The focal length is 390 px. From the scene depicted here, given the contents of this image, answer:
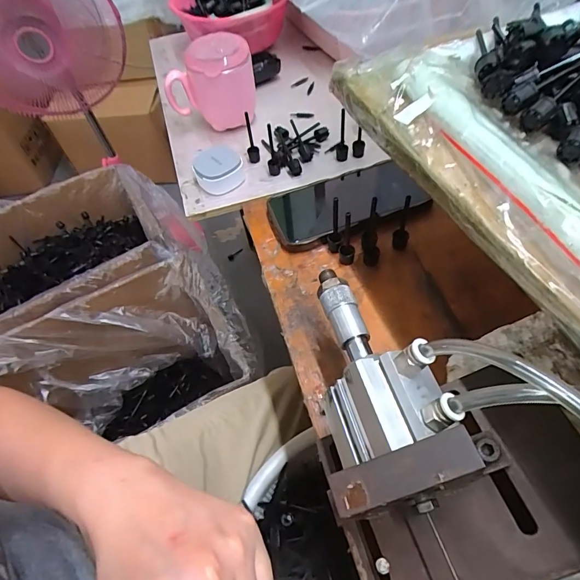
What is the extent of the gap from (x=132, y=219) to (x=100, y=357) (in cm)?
41.3

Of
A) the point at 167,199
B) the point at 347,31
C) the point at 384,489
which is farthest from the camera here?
the point at 167,199

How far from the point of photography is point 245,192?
45.9 cm

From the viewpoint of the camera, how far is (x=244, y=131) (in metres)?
0.521

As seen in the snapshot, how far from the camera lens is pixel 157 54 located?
71.4 centimetres

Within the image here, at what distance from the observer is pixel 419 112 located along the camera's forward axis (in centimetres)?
25.7

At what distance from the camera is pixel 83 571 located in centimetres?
31.7

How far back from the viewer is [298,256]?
1.271 ft

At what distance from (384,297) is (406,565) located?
0.203 meters

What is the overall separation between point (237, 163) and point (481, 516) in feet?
1.283

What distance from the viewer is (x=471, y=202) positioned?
0.702ft

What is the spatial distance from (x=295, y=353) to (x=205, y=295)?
0.409 meters

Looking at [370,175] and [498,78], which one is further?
[370,175]

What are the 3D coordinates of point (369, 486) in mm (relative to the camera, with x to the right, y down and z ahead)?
(37, 93, 182)

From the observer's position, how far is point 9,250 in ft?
3.100

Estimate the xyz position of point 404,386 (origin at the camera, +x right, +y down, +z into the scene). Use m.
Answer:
(0.063, 0.053, 0.212)

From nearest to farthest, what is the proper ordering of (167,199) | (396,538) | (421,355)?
(421,355) → (396,538) → (167,199)

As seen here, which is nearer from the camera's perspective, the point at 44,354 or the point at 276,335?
the point at 44,354

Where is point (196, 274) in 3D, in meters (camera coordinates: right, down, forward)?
(-0.175, -0.029, 0.726)

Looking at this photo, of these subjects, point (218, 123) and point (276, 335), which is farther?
point (276, 335)

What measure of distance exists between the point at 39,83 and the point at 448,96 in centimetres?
90.6

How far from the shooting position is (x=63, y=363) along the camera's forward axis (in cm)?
75.9

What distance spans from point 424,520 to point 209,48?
1.638ft
